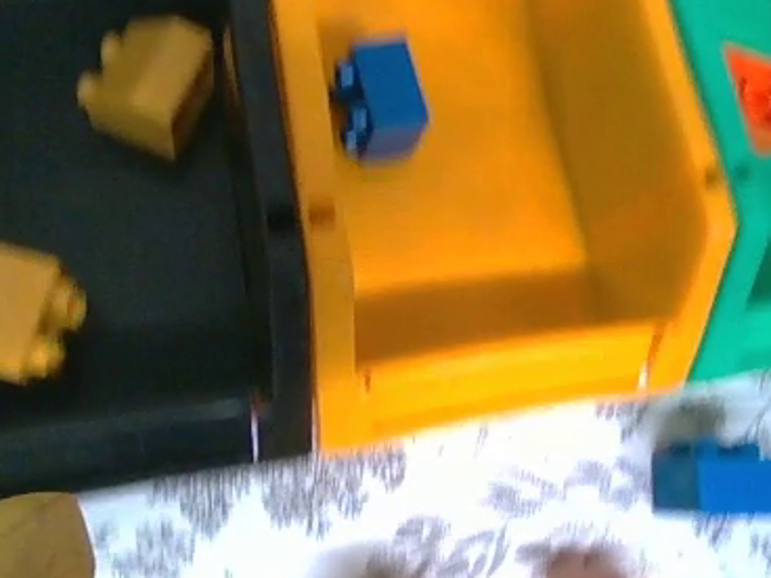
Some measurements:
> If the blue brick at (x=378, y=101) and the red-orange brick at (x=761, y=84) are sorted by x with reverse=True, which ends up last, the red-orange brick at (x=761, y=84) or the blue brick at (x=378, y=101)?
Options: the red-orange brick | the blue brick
the blue brick
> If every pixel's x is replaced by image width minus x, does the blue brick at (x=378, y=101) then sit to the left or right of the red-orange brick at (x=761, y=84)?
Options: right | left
right
